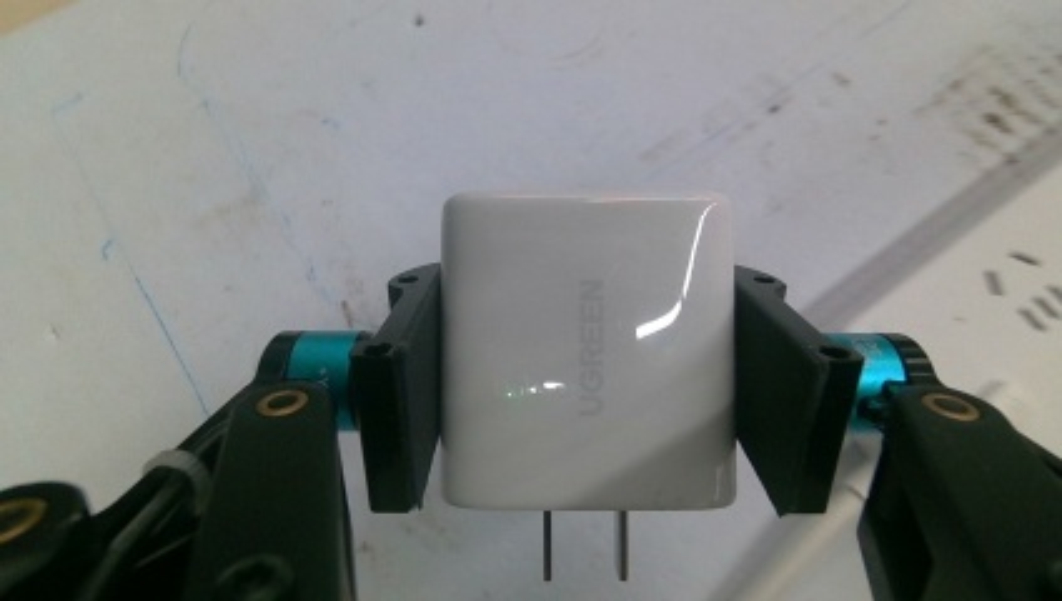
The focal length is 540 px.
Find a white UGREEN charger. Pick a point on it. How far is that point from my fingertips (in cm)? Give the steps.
Where the fingertips would meet: at (580, 331), depth ≈ 11.2 cm
White UGREEN charger: at (587, 281), depth ≈ 8.7 cm
Ahead = object depth − fingertip depth = 8.7 − 11.2 = -2.5 cm
Right of the fingertips ≈ -0.1 cm
Down from the fingertips ≈ -0.9 cm
Total distance = √(ahead² + right² + down²) = √((-2.5)² + (-0.1)² + (-0.9)²) = 2.7 cm
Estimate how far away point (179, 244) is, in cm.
19.6
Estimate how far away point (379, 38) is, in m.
0.224
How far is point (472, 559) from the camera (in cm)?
16.4
